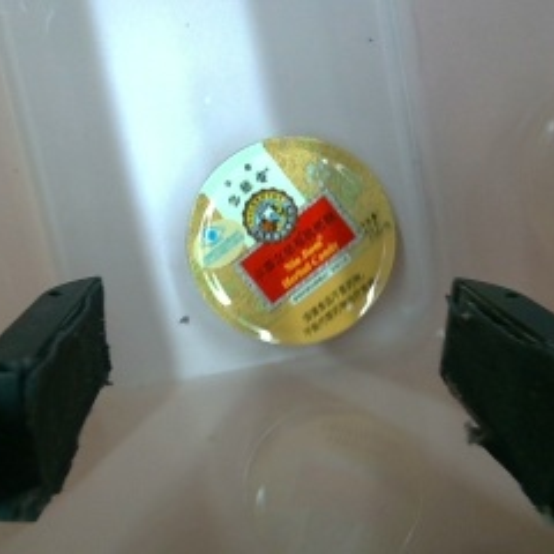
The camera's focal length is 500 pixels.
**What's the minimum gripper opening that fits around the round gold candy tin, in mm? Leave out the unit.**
68

